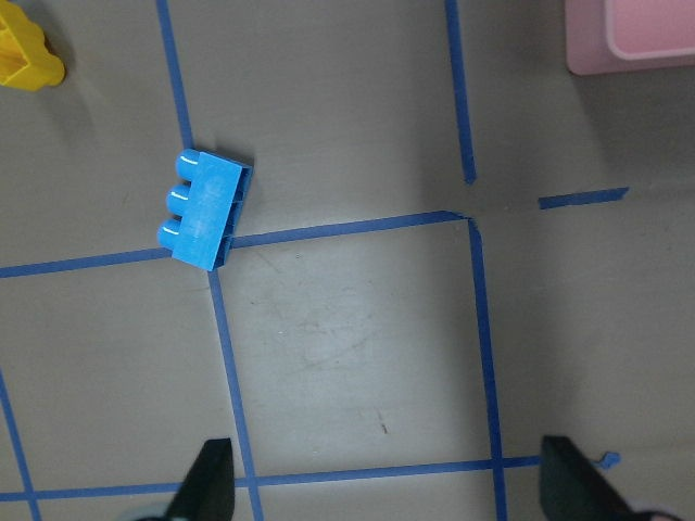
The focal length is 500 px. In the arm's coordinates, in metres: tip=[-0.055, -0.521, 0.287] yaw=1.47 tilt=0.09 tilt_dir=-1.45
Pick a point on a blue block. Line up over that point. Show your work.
Blue block: pixel (206, 203)
Spot straight below the gripper: (396, 282)
Error right in the picture ~ -0.156 m
Error up in the picture ~ 0.075 m
Picture right, in the arm's axes = (cos(yaw), sin(yaw)) = (cos(1.47), sin(1.47)) = (0.101, 0.995)
Picture up, in the arm's axes = (-sin(yaw), cos(yaw)) = (-0.995, 0.101)
Move = error right * picture right + error up * picture up = -0.156 * (0.101, 0.995) + 0.075 * (-0.995, 0.101) = (-0.090, -0.148) m
New position = tip + move = (-0.055, -0.521) + (-0.090, -0.148) = (-0.145, -0.669) m
Distance to move = sqrt((-0.090)**2 + (-0.148)**2) = 0.173 m
Lined up before the move (within 0.02 m)? 0.173 >= 0.02, so no
